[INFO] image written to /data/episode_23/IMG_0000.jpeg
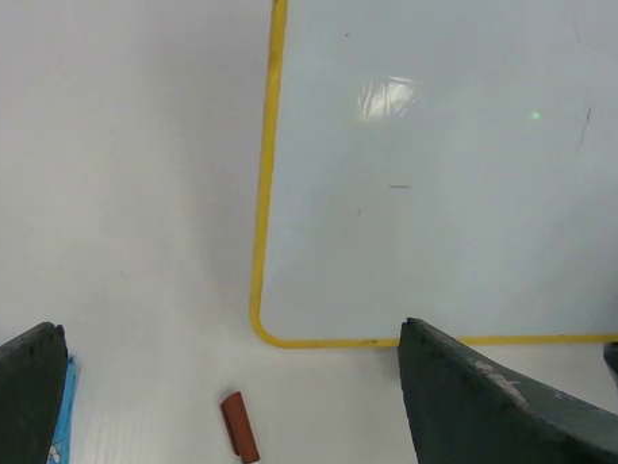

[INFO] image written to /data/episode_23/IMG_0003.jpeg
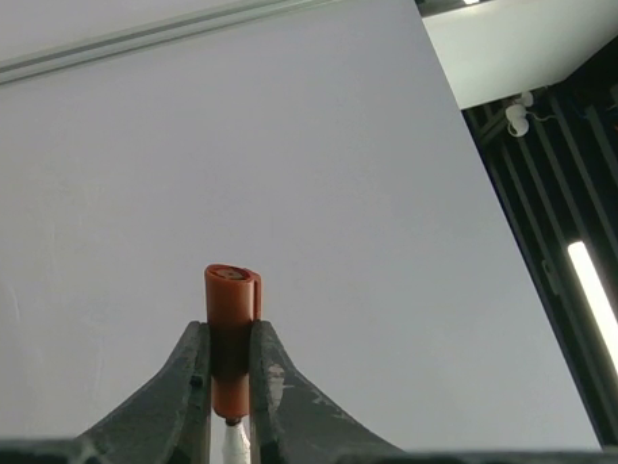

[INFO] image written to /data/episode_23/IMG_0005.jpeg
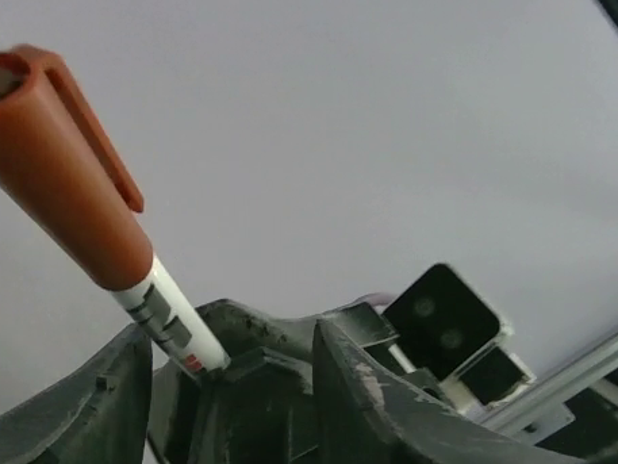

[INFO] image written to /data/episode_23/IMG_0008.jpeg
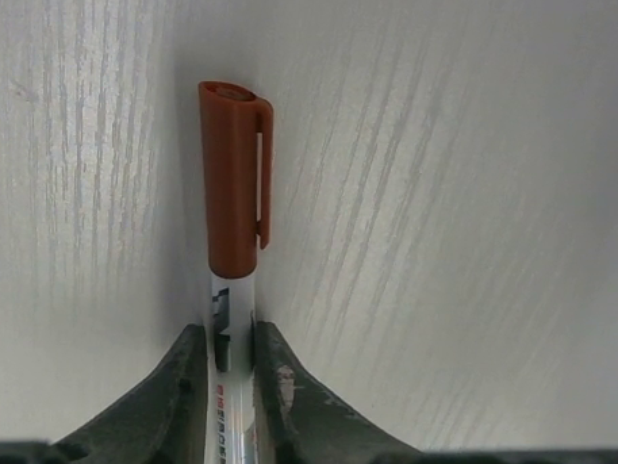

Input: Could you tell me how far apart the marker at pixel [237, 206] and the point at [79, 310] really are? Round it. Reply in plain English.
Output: The Euclidean distance from the marker at pixel [237, 206] to the point at [79, 310] measures 5 centimetres.
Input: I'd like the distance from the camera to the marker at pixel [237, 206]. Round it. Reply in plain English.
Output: In this image, the depth of the marker at pixel [237, 206] is roughly 13 centimetres.
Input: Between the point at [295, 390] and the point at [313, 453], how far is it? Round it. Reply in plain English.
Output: Between the point at [313, 453] and the point at [295, 390], the distance is 3 centimetres.
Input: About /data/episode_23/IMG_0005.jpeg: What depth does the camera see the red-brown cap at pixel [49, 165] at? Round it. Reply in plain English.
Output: The distance between the lens and the red-brown cap at pixel [49, 165] is 6 centimetres.
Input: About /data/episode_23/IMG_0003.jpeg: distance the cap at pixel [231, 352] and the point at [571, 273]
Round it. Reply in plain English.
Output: The actual distance between the cap at pixel [231, 352] and the point at [571, 273] is close to 280 centimetres.
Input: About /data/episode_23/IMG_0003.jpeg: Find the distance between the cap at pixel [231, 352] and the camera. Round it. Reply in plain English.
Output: The cap at pixel [231, 352] appears at a camera distance of 14 centimetres.
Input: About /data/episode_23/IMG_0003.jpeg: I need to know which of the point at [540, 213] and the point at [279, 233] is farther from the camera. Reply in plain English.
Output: Depth comparison of the point at [540, 213] and the point at [279, 233]: the farther is the point at [540, 213].
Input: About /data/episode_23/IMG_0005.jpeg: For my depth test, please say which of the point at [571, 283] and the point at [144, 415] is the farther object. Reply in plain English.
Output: As for the point at [571, 283] and the point at [144, 415], the farther away is the point at [571, 283].
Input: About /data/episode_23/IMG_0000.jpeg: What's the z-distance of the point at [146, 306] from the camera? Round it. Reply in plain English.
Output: The camera's distance to the point at [146, 306] comes out to 36 centimetres.
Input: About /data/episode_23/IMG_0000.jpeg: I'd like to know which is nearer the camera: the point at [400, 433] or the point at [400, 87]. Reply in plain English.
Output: Weighing the point at [400, 433] against the point at [400, 87] for camera distance, the nearer is the point at [400, 87].
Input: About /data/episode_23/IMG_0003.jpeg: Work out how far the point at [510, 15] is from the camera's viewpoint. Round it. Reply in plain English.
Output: The scene depth at the point at [510, 15] is 188 centimetres.
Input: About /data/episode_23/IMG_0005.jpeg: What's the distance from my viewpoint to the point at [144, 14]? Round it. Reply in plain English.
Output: Measured from the camera, the point at [144, 14] is 73 centimetres away.
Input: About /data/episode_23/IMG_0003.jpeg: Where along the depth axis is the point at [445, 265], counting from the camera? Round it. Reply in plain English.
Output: The distance from the camera to the point at [445, 265] is 94 centimetres.
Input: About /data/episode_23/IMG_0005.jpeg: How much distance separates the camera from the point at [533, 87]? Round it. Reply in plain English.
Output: The point at [533, 87] has a depth from the camera of 75 centimetres.
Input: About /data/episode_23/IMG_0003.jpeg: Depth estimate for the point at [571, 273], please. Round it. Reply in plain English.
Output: The camera sees the point at [571, 273] at a depth of 269 centimetres.
